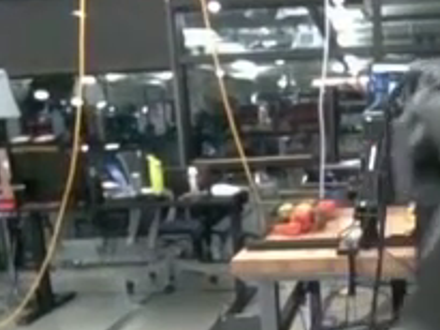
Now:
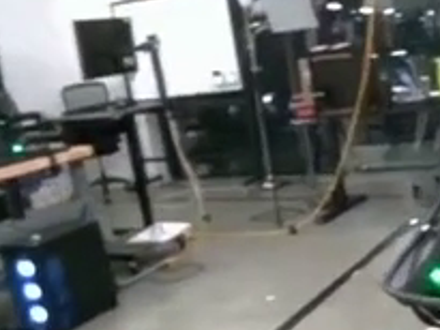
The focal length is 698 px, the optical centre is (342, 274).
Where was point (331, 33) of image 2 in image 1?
[37, 123]
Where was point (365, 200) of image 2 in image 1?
[74, 298]
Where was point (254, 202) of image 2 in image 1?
out of view
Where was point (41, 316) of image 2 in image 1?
out of view
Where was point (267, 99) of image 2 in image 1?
out of view
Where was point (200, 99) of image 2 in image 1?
out of view
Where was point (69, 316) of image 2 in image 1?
out of view
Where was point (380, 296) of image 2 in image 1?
out of view
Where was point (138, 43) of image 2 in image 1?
out of view
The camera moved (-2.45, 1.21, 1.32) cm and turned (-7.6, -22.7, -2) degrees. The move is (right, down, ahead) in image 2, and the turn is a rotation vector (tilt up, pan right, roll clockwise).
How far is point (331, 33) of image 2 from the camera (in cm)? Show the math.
Match in image 1: (37, 123)
Lens distortion: small
Corrected for the turn = (37, 123) rotated by (7.6, 22.7, 2) degrees = (333, 33)
Shift in x = 333 - 331 = 2 px, too small to triangulate
Depth by eye ≈ 479.0 cm
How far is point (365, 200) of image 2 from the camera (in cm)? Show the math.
Match in image 1: (74, 298)
Lens distortion: small
Corrected for the turn = (74, 298) rotated by (7.6, 22.7, 2) degrees = (363, 201)
Shift in x = 363 - 365 = -2 px, too small to triangulate
Depth by eye ≈ 538.7 cm
